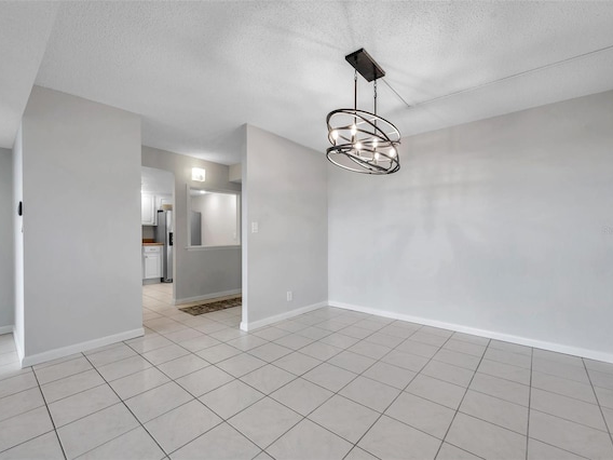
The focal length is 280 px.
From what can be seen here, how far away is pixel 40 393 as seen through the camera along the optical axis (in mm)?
2089

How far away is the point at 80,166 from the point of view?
9.12 ft

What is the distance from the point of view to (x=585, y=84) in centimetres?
277

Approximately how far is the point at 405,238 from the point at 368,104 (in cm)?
192

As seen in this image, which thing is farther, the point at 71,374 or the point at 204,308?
the point at 204,308

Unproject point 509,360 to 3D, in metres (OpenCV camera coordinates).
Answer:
(2.00, 1.28, 2.88)

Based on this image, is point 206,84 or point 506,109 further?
point 506,109

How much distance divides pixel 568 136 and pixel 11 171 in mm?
6508

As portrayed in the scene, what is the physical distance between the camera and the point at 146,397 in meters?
2.07

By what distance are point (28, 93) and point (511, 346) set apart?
204 inches

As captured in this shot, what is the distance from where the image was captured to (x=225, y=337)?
10.9ft

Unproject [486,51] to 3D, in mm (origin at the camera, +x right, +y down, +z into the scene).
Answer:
(1377, -1376, 2241)

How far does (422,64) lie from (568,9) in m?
0.87

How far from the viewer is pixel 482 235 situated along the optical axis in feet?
11.5

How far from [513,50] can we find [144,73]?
2998 mm

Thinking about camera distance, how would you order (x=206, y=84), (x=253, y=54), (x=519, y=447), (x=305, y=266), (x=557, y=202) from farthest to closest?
(x=305, y=266) > (x=557, y=202) > (x=206, y=84) > (x=253, y=54) > (x=519, y=447)

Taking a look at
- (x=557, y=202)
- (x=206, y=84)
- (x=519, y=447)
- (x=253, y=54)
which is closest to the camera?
(x=519, y=447)

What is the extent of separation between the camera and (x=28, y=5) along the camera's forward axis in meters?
1.40

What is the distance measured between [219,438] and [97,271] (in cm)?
222

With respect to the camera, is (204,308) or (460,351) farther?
(204,308)

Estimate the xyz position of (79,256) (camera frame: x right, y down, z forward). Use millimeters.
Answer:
(-2298, 266, 2770)

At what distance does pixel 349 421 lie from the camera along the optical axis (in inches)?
73.9

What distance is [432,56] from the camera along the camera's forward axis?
2286 millimetres
